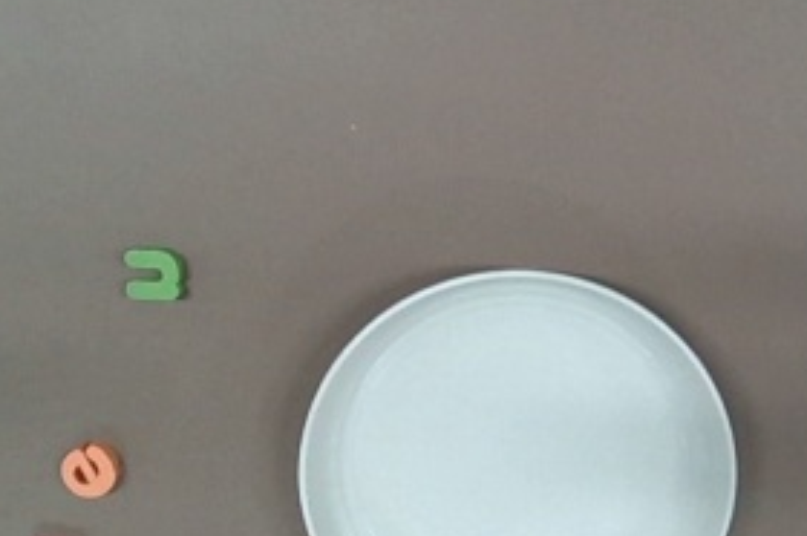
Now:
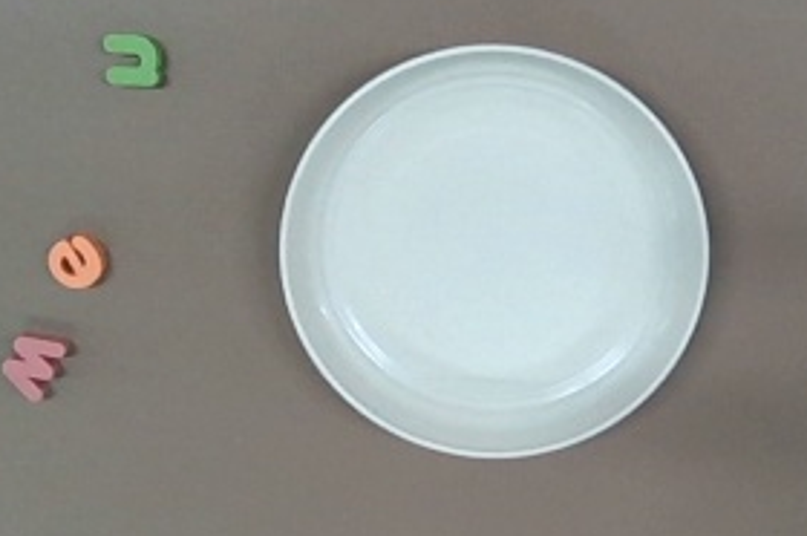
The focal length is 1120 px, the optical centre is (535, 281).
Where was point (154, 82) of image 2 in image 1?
[175, 295]
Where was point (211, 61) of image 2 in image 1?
[233, 275]
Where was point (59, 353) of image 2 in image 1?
out of view
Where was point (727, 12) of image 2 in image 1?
[756, 233]
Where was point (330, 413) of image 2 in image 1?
out of view
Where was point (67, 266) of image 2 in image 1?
[80, 475]
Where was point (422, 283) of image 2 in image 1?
[442, 498]
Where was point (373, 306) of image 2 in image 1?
[392, 520]
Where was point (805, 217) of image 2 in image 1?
out of view
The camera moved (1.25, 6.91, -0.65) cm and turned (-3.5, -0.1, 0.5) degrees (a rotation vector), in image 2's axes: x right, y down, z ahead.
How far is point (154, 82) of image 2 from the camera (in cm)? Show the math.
In image 1: (175, 295)
Lens distortion: small
Corrected for the turn = (175, 295) rotated by (3.5, 0.1, -0.5) degrees = (177, 230)
Parallax in y = 230 − 82 = 148 px
Pixels from centre = 230 − 281 = -51 px
Depth = (focal length × move down − pixels from centre × move ahead) / parallax = (1120 × 6.91 − (-51) × (-0.65)) / 148 = (7739.2 − 33.15) / 148 = 7706.05 / 148 = 52.1 cm
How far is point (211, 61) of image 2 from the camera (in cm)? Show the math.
In image 1: (233, 275)
Lens distortion: small
Corrected for the turn = (233, 275) rotated by (3.5, 0.1, -0.5) degrees = (234, 209)
Parallax in y = 209 − 61 = 148 px
Pixels from centre = 209 − 281 = -72 px
Depth = (focal length × move down − pixels from centre × move ahead) / parallax = (1120 × 6.91 − (-72) × (-0.65)) / 148 = (7739.2 − 46.8) / 148 = 7692.4 / 148 = 52.0 cm
